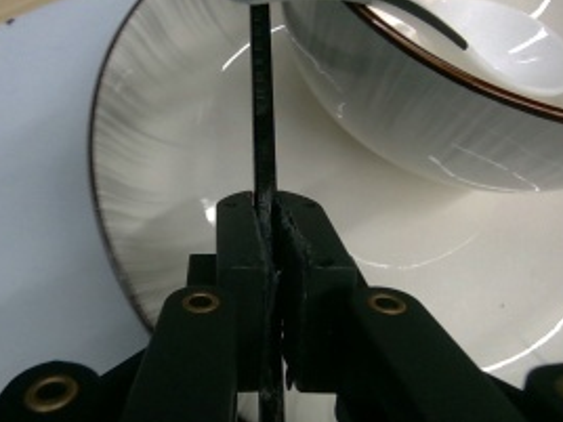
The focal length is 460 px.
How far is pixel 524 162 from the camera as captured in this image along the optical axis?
9.9cm

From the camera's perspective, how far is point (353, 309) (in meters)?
0.070

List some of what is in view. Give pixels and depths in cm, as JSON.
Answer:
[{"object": "bowl", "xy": [429, 129], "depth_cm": 9.7}, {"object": "white spoon", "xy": [505, 49], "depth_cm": 14.6}, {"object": "white saucer", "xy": [179, 160], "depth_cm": 14.0}]

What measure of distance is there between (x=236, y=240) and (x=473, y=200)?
9.7cm

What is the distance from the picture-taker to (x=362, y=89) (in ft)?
0.326

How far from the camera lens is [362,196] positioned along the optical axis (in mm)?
147

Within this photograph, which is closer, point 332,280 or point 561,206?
point 332,280

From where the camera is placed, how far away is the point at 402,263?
14.1 cm

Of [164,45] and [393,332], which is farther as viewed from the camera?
[164,45]

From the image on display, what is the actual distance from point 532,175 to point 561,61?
0.064m

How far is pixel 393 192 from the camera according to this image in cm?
14.9

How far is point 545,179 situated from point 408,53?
46 millimetres

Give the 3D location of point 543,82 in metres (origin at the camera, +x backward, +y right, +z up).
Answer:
(-0.142, 0.076, 0.038)

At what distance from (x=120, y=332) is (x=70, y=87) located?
0.293 feet

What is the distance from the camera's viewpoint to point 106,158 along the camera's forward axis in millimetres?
117

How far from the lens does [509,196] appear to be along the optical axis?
0.154 m

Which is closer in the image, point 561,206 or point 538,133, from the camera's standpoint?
point 538,133

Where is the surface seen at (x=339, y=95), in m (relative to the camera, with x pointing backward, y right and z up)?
(-0.109, 0.013, 0.027)
